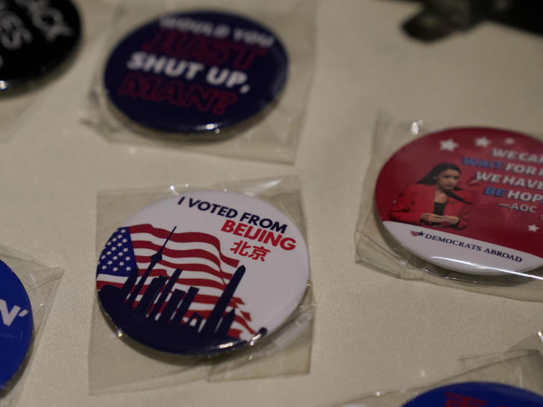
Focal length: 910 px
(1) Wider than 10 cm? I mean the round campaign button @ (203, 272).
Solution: Nope
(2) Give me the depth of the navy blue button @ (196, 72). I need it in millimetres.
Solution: 288 mm
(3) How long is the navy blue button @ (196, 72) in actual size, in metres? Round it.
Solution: 0.06 m
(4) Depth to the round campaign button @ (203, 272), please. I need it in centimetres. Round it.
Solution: 24 cm
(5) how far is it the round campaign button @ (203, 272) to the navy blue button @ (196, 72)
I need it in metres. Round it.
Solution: 0.08 m
